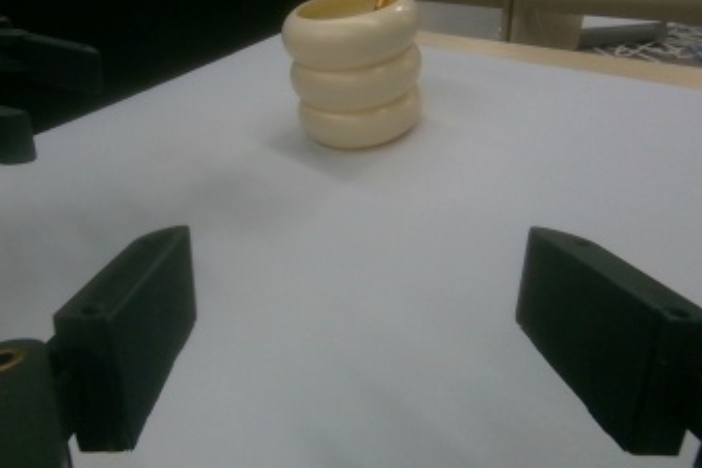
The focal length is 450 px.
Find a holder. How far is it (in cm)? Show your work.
Position in the image: (353, 67)
Edges: (290, 78), (418, 51)
Apparent size = sqrt((418 - 290)^2 + (78 - 51)^2) = 131 px
Real size: about 9.7 cm
Depth = focal length * real size / apparent size = 450 * 9.7 / 131 = 33.3 cm
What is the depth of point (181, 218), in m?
0.321
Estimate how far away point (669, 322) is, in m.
0.066
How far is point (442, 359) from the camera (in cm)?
20.2
